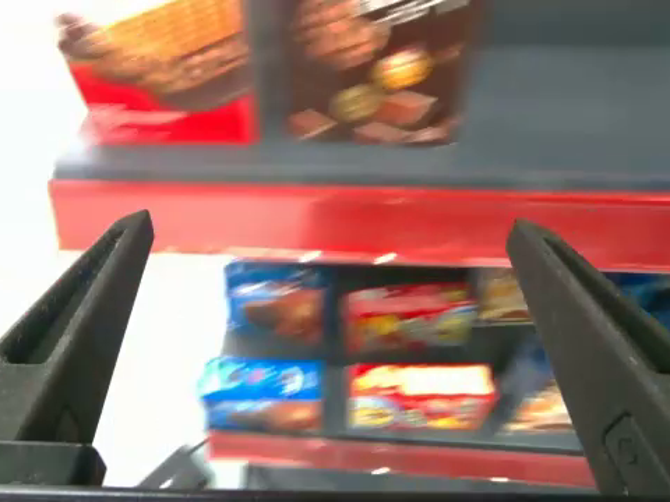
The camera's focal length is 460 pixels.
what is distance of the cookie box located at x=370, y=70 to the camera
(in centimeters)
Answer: around 21.4 centimeters
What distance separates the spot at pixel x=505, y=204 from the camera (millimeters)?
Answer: around 231 millimeters
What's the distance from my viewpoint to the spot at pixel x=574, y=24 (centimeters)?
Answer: around 32.6 centimeters
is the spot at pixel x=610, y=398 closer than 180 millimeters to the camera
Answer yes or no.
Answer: yes
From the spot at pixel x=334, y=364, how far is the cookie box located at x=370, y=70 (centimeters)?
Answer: around 41.9 centimeters
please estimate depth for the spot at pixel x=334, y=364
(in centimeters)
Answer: around 56.7 centimeters
